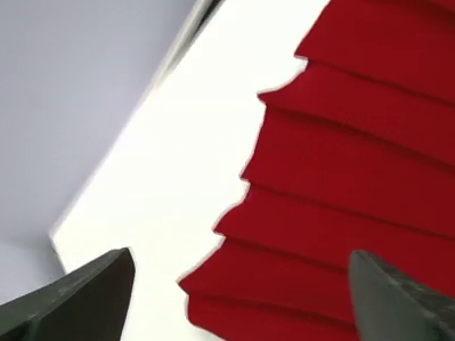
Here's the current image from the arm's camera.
Prompt: Estimate how far the pleated red fabric @ (440, 139) sits to the left or right of the gripper tips. [metres] Just the number. Positive means right.
Response: +0.160

Prompt: What's the approach distance from the fingertips to the pleated red fabric @ (440, 139) (metres)? Just the number.
Response: 0.198

